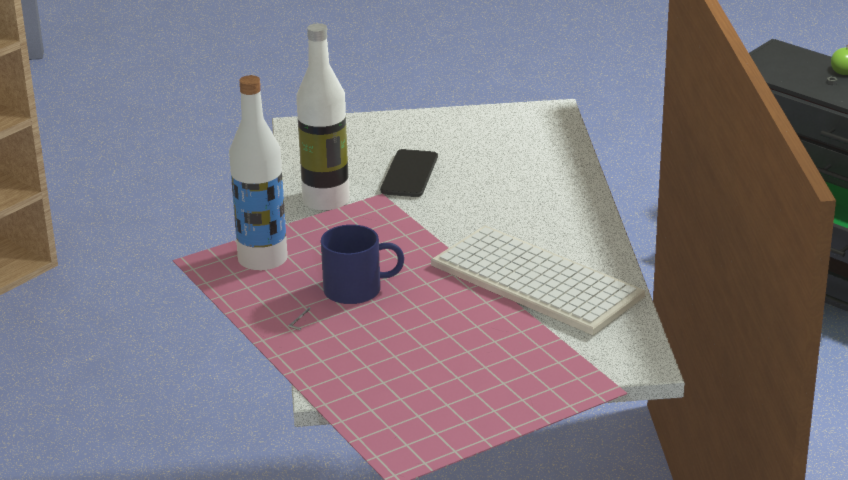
> Depth of the surface at [228, 229] from the viewer?
~4.3 meters
> I'm wondering how far the mug seen at [354, 263] is from the bottle seen at [257, 185].
~0.2 meters
> Find the real distance, not the image one, between the keyboard seen at [539, 279] and the surface at [803, 277].
~0.4 meters
> Range to the bottle seen at [257, 185]?
~2.7 meters
> The surface at [520, 126] and the surface at [619, 302]: which is further from the camera?
the surface at [520, 126]
